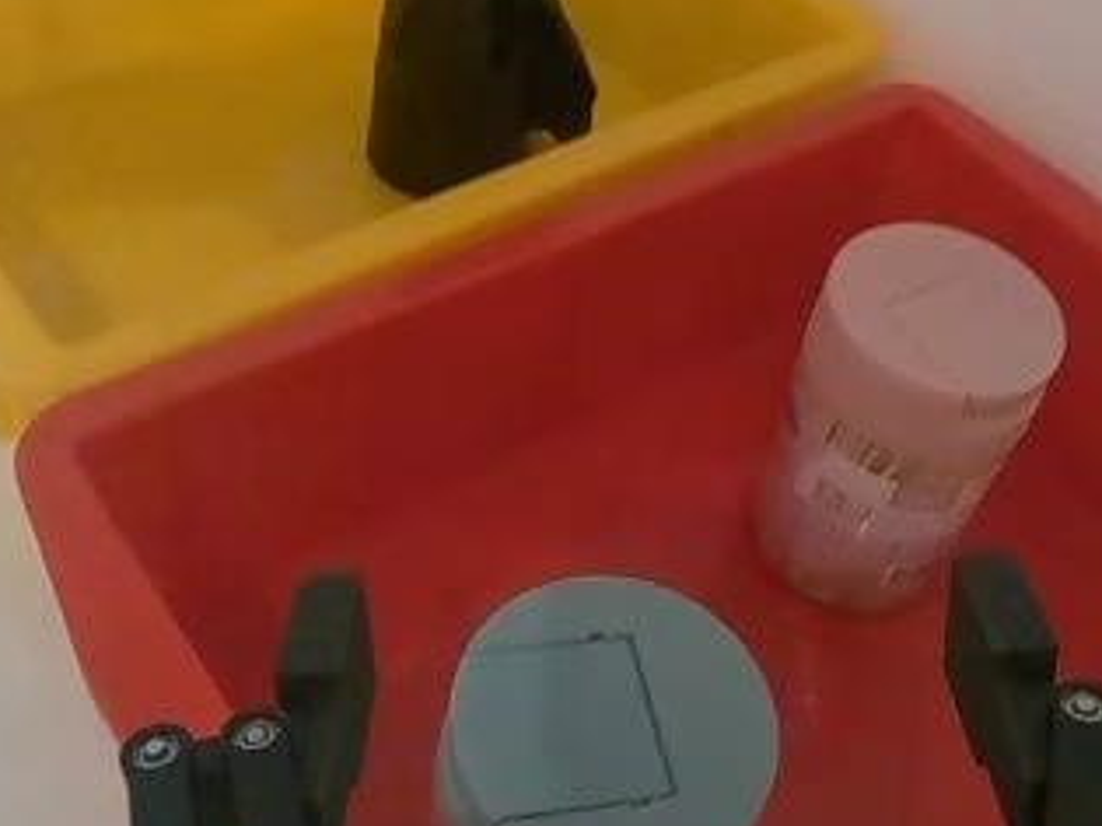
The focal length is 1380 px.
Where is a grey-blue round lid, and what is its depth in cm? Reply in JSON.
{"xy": [610, 736], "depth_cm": 19.9}
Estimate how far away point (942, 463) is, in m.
0.274
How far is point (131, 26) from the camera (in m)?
0.402
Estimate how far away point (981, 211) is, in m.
0.341
